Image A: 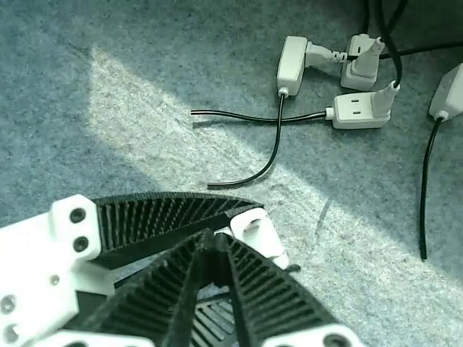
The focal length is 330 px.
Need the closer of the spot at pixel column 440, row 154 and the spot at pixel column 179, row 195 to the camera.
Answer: The spot at pixel column 179, row 195
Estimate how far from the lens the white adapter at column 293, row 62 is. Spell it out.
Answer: Twenty-nine centimetres
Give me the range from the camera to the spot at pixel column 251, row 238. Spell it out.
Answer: Thirteen centimetres
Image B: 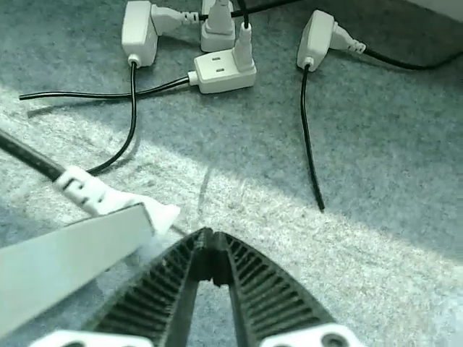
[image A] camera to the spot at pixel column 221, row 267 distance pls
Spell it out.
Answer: Eleven centimetres
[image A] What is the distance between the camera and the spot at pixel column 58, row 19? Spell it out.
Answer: Thirty-two centimetres
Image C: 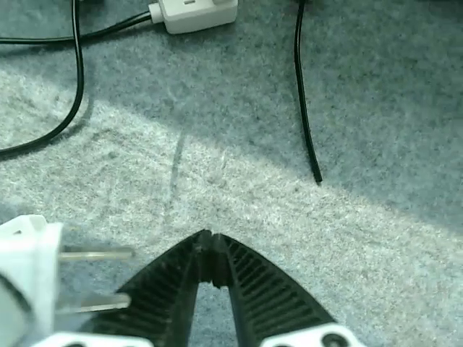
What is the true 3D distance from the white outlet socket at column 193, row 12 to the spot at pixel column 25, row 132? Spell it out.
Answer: Thirteen centimetres
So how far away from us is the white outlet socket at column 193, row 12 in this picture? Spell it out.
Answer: Twenty-one centimetres
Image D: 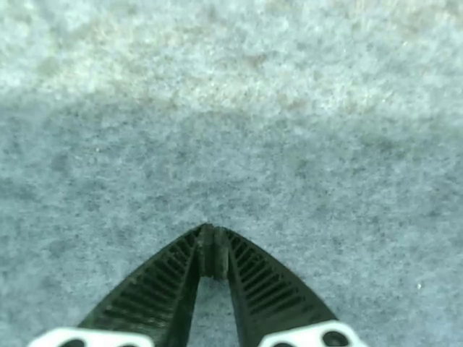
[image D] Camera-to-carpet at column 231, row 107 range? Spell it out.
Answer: Eleven centimetres
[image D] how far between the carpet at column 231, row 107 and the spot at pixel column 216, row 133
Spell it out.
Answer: One centimetre
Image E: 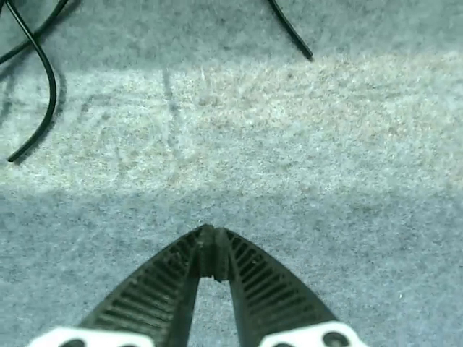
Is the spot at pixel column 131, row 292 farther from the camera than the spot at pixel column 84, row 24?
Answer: Nope
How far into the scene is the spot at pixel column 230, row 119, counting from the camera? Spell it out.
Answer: Twenty centimetres
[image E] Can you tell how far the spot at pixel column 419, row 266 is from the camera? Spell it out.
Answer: Twenty centimetres
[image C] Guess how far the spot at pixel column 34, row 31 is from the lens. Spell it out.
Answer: Twenty-one centimetres
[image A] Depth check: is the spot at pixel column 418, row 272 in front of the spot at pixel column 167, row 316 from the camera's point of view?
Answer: Nope
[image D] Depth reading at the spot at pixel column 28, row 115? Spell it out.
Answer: Twelve centimetres
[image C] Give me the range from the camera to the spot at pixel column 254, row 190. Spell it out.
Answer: Twenty-one centimetres
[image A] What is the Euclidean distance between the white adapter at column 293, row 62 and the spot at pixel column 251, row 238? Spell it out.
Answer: Twenty-one centimetres
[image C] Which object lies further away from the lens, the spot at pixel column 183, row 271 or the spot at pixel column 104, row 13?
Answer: The spot at pixel column 104, row 13
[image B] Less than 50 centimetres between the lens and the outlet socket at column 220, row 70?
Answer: Yep
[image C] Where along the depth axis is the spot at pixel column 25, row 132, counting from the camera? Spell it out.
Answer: Twenty centimetres
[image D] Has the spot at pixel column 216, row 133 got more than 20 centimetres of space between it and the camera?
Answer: Nope
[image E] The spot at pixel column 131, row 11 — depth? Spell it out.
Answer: Twenty-one centimetres
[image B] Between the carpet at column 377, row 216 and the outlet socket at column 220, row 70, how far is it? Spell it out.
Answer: Sixteen centimetres
